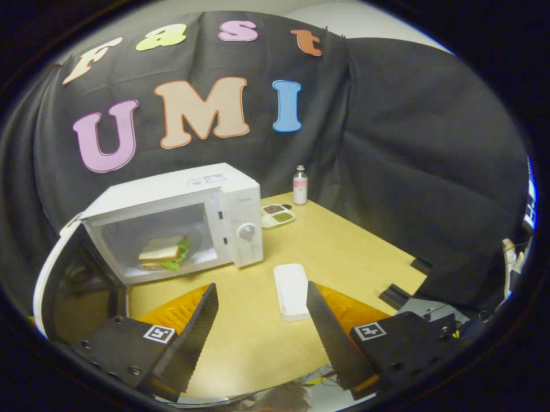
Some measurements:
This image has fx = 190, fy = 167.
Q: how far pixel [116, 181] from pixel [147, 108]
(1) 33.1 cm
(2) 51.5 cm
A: (1)
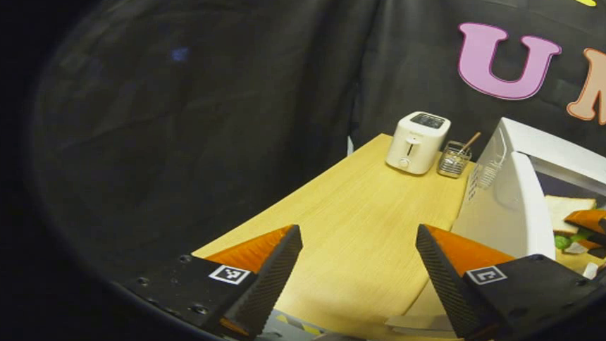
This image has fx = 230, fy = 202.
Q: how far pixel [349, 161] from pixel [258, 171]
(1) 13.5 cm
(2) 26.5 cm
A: (2)
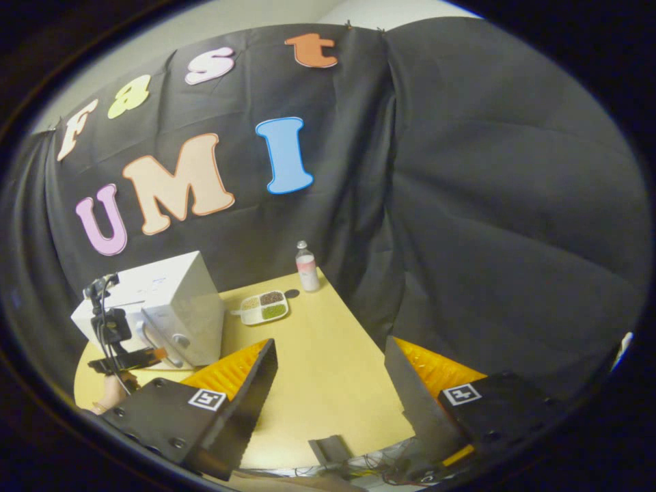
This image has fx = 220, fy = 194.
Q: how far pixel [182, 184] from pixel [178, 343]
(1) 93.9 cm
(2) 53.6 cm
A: (2)
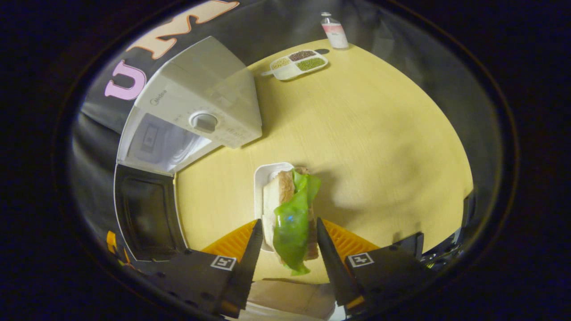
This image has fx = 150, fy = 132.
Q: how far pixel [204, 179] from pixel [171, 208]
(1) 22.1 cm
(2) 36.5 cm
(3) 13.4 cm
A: (1)
